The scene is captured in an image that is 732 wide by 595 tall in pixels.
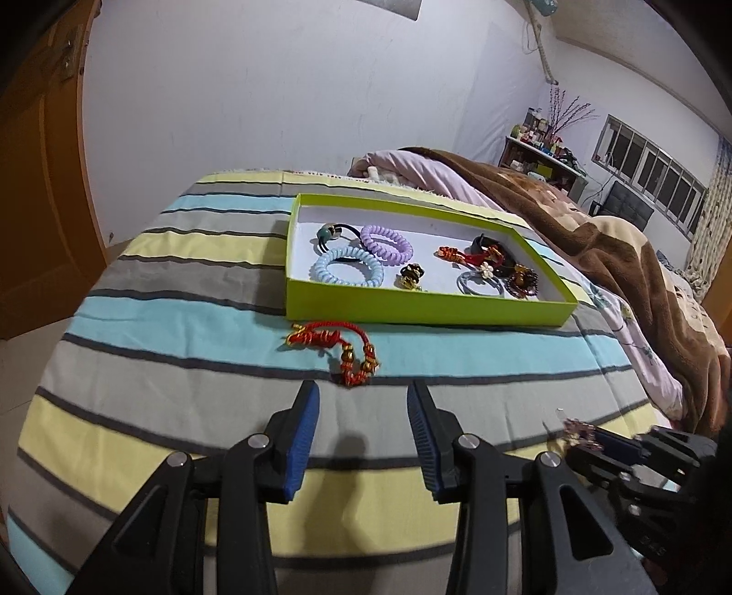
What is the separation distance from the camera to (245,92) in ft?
2.598

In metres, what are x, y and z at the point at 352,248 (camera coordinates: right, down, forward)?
(-0.007, -0.056, 0.236)

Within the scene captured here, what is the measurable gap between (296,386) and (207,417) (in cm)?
5.4

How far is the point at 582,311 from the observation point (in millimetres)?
271

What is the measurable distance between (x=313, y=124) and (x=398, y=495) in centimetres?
136.1

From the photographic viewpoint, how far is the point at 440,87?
3.967 ft

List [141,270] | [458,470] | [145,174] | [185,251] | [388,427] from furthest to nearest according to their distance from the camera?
[145,174] → [185,251] → [141,270] → [388,427] → [458,470]

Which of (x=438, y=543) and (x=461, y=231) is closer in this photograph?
(x=438, y=543)

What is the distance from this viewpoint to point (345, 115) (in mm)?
1100

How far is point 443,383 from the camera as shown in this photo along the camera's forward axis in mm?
173

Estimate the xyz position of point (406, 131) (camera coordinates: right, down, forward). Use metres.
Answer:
(0.252, -1.039, 1.339)

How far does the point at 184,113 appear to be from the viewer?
2.333 ft

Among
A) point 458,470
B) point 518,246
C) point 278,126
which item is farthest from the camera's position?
point 278,126

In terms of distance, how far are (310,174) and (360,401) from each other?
373 millimetres

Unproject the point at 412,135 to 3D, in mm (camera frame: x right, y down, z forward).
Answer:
(296, -1042, 1381)

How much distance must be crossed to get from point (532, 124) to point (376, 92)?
5.702ft

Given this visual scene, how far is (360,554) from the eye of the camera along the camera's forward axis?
0.093m

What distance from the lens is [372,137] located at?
4.152ft

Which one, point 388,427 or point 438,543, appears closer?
point 438,543

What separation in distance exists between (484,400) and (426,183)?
578 millimetres

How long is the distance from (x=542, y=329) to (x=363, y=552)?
24.4 centimetres

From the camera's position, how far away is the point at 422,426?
9.1 cm

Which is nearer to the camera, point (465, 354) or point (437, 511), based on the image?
point (437, 511)
